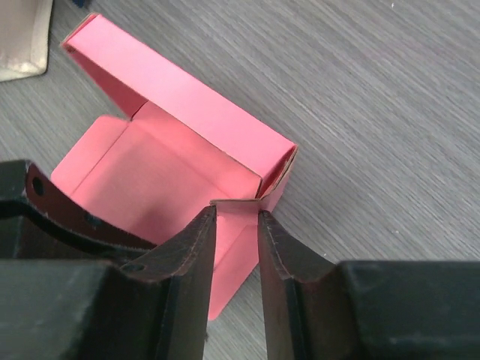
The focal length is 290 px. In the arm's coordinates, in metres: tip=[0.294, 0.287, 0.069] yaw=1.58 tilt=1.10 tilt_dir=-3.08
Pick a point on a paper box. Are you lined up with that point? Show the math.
Paper box: pixel (185, 149)
Where the gripper would land if lowered vertically: (242, 221)
Error right in the picture ≈ -0.044 m
Error up in the picture ≈ 0.052 m
Picture right, in the arm's axes = (cos(yaw), sin(yaw)) = (cos(1.58), sin(1.58)) = (-0.009, 1.000)
Picture up, in the arm's axes = (-sin(yaw), cos(yaw)) = (-1.000, -0.009)
Move = error right × picture right + error up × picture up = -0.044 × (-0.009, 1.000) + 0.052 × (-1.000, -0.009) = (-0.052, -0.044) m
Goal = tip + move = (0.294, 0.287) + (-0.052, -0.044) = (0.242, 0.243) m
Distance to move = √((-0.052)² + (-0.044)²) = 0.068 m
Lined up (within 0.02 m)? 0.068 ≥ 0.02, so no
